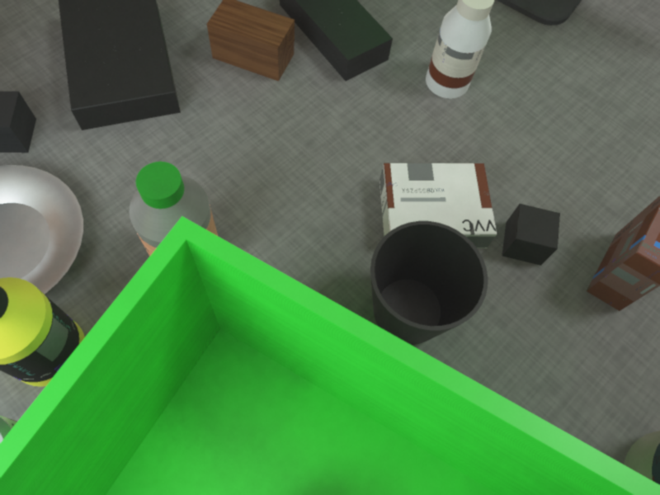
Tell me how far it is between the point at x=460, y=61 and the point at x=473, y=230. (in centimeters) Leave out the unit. 16.9
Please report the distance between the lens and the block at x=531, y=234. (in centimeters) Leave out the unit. 48.3
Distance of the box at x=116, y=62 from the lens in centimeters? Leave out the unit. 54.1
